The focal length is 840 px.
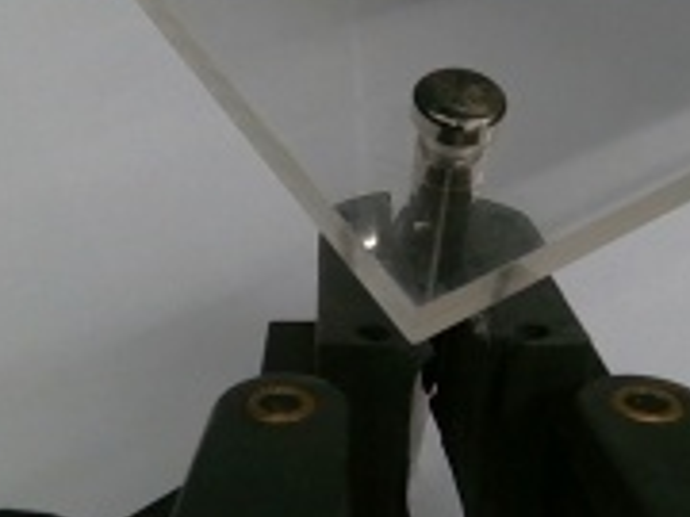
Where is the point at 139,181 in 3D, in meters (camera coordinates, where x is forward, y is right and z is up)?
(0.145, -0.035, 0.013)

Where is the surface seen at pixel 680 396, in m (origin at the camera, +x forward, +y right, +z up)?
(0.075, 0.031, -0.013)

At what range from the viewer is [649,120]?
0.552ft

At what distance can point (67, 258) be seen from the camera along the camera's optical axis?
0.14m

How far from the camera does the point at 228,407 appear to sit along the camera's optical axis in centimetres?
7.3

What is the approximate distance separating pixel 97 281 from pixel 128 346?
13 millimetres

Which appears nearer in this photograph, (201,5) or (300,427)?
(300,427)

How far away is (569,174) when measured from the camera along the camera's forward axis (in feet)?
0.51

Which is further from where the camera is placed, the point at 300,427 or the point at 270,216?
the point at 270,216

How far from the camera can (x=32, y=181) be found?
14.1cm

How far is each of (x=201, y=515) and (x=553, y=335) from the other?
4.0 centimetres

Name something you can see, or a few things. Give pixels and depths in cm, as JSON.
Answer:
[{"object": "silver metal standoff pin", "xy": [454, 124], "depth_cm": 8.0}]

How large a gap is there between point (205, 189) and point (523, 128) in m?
0.06

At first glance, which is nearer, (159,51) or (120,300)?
(120,300)

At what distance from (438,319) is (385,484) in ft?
0.06

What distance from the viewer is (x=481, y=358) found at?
0.08m

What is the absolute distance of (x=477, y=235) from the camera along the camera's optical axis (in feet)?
0.29

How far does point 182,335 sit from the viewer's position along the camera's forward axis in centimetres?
13.1
